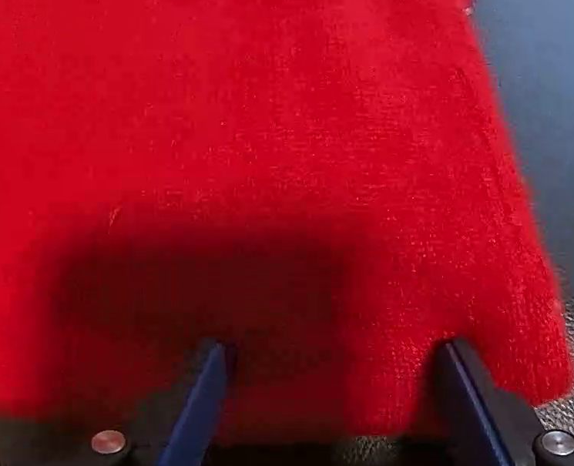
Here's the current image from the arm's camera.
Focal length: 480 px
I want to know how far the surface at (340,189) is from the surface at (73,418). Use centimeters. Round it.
10 centimeters
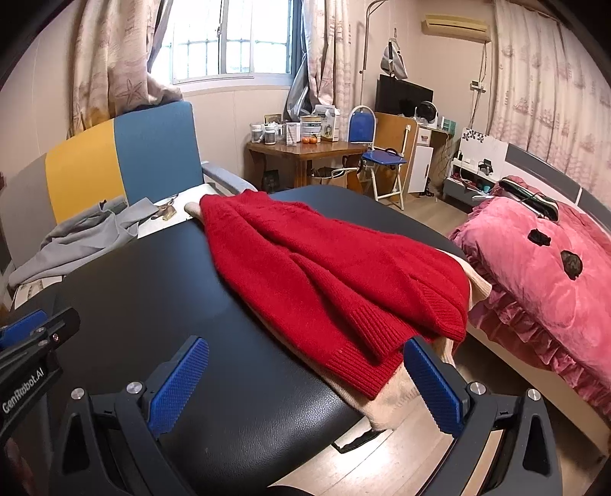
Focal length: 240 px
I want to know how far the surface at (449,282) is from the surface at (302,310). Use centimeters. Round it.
24 centimeters
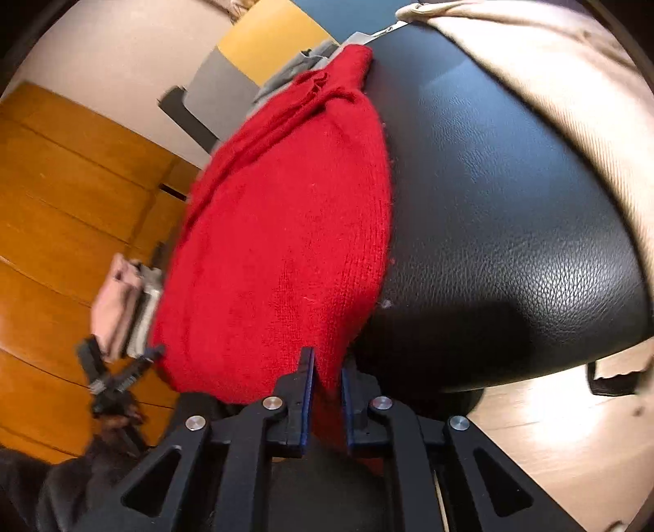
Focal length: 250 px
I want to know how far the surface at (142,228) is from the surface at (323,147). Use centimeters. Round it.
141 centimeters
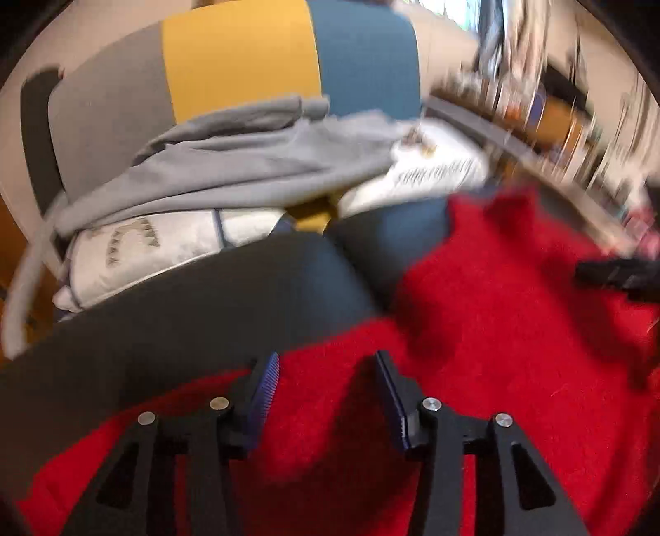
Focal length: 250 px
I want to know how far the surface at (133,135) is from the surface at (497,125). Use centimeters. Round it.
134 centimeters
